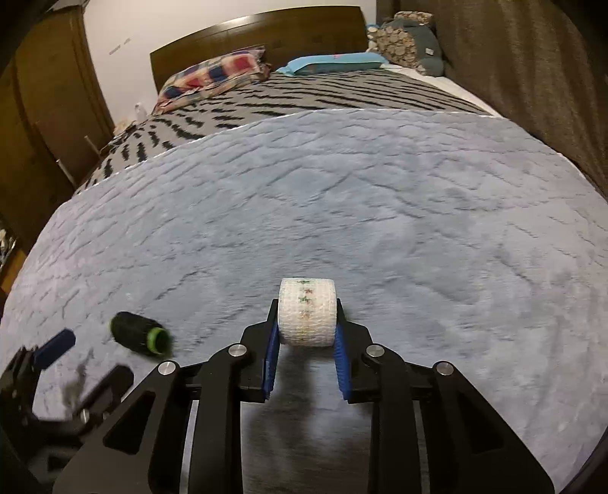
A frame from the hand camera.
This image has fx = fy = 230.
- camera proximity the tape roll vs the light blue pillow: the tape roll
- distance the grey blanket at 459,239 to the tape roll at 307,301: 14 centimetres
